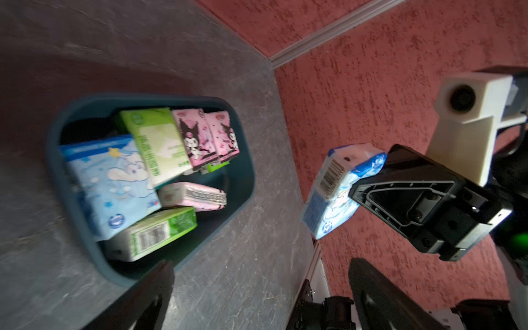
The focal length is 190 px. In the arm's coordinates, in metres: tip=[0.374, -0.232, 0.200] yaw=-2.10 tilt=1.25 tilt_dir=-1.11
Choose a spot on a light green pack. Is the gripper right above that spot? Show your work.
Light green pack: at (151, 125)
Where the gripper would land: (124, 264)
Error right in the image ≈ -0.016 m (measured parallel to the ground, though from here the point appears right of the landing spot)
Error up in the image ≈ 0.121 m
Image right, in the arm's axes = (cos(yaw), sin(yaw)) = (cos(-2.10), sin(-2.10)) = (-0.505, -0.863)
Image up, in the arm's axes = (-sin(yaw), cos(yaw)) = (0.863, -0.505)
Move = error right * image right + error up * image up = -0.016 * (-0.505, -0.863) + 0.121 * (0.863, -0.505) = (0.113, -0.047) m
New position = tip + move = (0.374, -0.232) + (0.113, -0.047) = (0.487, -0.279) m
Length of the move = sqrt(0.113^2 + (-0.047)^2) = 0.122 m
Lined up (within 0.02 m)? 0.122 >= 0.02, so no
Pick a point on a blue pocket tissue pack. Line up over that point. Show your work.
Blue pocket tissue pack: at (118, 195)
Where the gripper would land: (124, 264)
Error right in the image ≈ -0.027 m
Error up in the image ≈ 0.048 m
Image right, in the arm's axes = (cos(yaw), sin(yaw)) = (cos(-2.10), sin(-2.10)) = (-0.505, -0.863)
Image up, in the arm's axes = (-sin(yaw), cos(yaw)) = (0.863, -0.505)
Move = error right * image right + error up * image up = -0.027 * (-0.505, -0.863) + 0.048 * (0.863, -0.505) = (0.055, -0.001) m
New position = tip + move = (0.374, -0.232) + (0.055, -0.001) = (0.429, -0.233) m
Length of the move = sqrt(0.055^2 + (-0.001)^2) = 0.055 m
Lined up before moving (within 0.02 m)? 0.055 >= 0.02, so no
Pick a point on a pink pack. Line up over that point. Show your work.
Pink pack: at (189, 118)
Where the gripper would land: (124, 264)
Error right in the image ≈ 0.024 m
Error up in the image ≈ 0.155 m
Image right, in the arm's axes = (cos(yaw), sin(yaw)) = (cos(-2.10), sin(-2.10)) = (-0.505, -0.863)
Image up, in the arm's axes = (-sin(yaw), cos(yaw)) = (0.863, -0.505)
Move = error right * image right + error up * image up = 0.024 * (-0.505, -0.863) + 0.155 * (0.863, -0.505) = (0.122, -0.099) m
New position = tip + move = (0.374, -0.232) + (0.122, -0.099) = (0.496, -0.331) m
Length of the move = sqrt(0.122^2 + (-0.099)^2) = 0.157 m
Lined up before moving (within 0.02 m)? 0.157 >= 0.02, so no
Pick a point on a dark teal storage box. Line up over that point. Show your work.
Dark teal storage box: at (233, 178)
Where the gripper would land: (124, 264)
Error right in the image ≈ 0.163 m
Error up in the image ≈ 0.133 m
Image right, in the arm's axes = (cos(yaw), sin(yaw)) = (cos(-2.10), sin(-2.10)) = (-0.505, -0.863)
Image up, in the arm's axes = (-sin(yaw), cos(yaw)) = (0.863, -0.505)
Move = error right * image right + error up * image up = 0.163 * (-0.505, -0.863) + 0.133 * (0.863, -0.505) = (0.032, -0.208) m
New position = tip + move = (0.374, -0.232) + (0.032, -0.208) = (0.406, -0.440) m
Length of the move = sqrt(0.032^2 + (-0.208)^2) = 0.210 m
Lined up before moving (within 0.02 m)? 0.210 >= 0.02, so no
